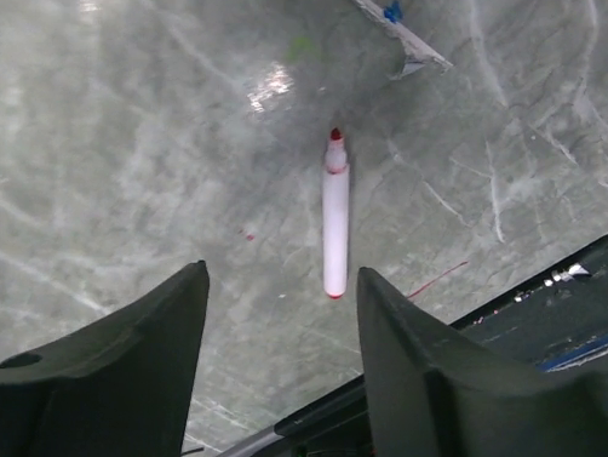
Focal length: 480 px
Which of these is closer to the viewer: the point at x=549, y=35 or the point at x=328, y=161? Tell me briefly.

Should be the point at x=549, y=35.

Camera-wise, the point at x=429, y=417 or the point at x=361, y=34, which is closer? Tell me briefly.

The nearer one is the point at x=429, y=417.

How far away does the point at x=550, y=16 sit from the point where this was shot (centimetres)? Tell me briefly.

About 12.5 centimetres from the camera.

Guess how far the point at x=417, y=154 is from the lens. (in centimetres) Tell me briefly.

The camera is 16.0 centimetres from the point at x=417, y=154.

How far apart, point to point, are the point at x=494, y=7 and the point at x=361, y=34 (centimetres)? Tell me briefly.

It's about 3.5 centimetres.

